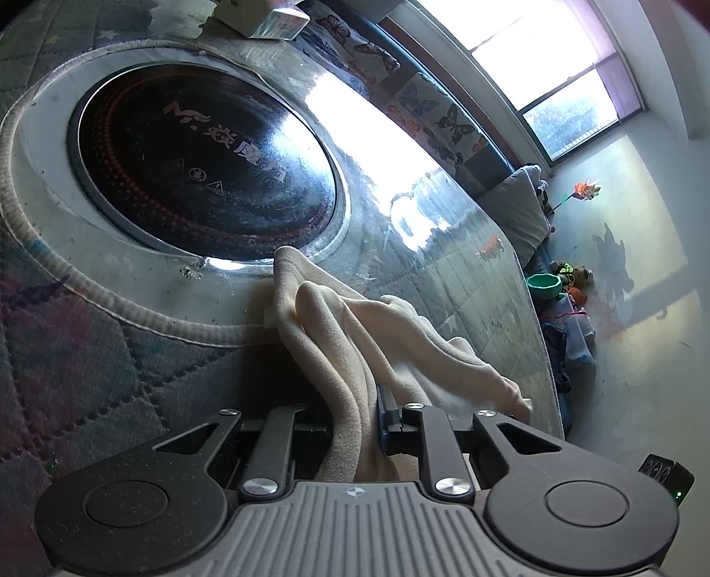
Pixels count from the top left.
quick q: the round black induction cooktop at (200, 173) under 0.08 m from the cam?
A: Yes
B: No
-> B: No
Is the gap between the camera and the surface at (257, 215) smaller than 0.3 m?
A: No
B: Yes
-> B: Yes
Camera distance of the surface at (506, 100)?
A: 2.17 m
B: 1.18 m
-> A: 2.17 m
What is the depth value of the surface at (607, 191)?
A: 3.32 m
B: 5.46 m
C: 2.02 m
-> C: 2.02 m
At what distance from the camera does the surface at (325, 129) appear?
A: 0.32 m
B: 0.55 m
-> A: 0.32 m
The surface at (542, 226) or the surface at (429, 134), farther from camera?
A: the surface at (542, 226)
B: the surface at (429, 134)
-> A: the surface at (542, 226)
What's the z-distance of the surface at (623, 334) from the camera?
A: 1.06 m
B: 2.40 m
C: 1.60 m
D: 3.62 m
-> C: 1.60 m
